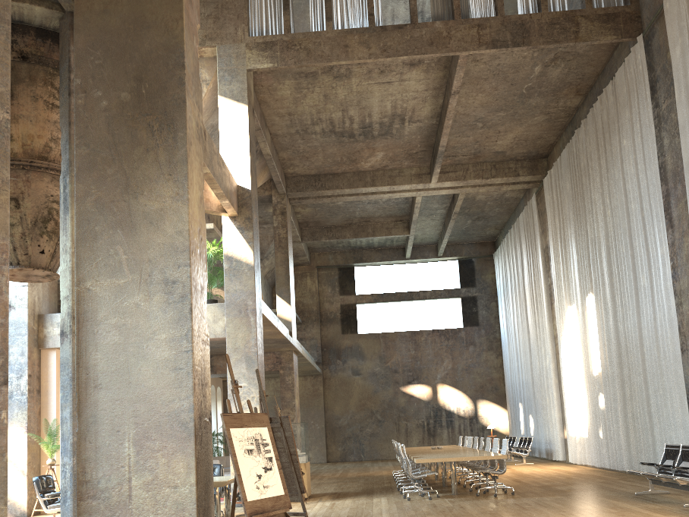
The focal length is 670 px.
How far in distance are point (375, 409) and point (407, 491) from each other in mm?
16842

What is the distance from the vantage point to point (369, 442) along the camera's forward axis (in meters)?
28.4

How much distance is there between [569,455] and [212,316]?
11.7m

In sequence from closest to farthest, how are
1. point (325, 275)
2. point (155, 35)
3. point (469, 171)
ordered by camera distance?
point (155, 35) → point (469, 171) → point (325, 275)

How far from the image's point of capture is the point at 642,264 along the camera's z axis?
1378 cm

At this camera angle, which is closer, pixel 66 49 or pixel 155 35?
pixel 155 35

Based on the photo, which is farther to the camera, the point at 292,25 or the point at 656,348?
the point at 292,25

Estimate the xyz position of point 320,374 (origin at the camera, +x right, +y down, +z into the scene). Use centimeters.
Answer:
(-105, 508, 2885)

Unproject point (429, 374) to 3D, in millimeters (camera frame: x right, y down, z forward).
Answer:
(3771, 5108, 29064)

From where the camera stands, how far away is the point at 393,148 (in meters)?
19.9

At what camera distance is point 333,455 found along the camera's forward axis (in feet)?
93.0

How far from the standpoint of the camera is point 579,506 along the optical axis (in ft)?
31.9

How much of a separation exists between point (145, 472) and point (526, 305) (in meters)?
19.9

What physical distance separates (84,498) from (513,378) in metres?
22.7

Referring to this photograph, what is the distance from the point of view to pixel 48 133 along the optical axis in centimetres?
872

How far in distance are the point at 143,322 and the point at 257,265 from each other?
24.9 ft

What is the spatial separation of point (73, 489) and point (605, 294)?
12.9 metres

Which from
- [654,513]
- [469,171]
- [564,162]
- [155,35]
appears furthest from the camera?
[469,171]

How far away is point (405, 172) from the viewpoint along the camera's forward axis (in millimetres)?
21380

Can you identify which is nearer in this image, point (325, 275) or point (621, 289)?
point (621, 289)

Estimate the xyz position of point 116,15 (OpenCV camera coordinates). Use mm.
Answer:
(-2218, -2332, 6843)

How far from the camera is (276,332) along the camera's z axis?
1644cm

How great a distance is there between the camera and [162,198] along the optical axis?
20.8 ft
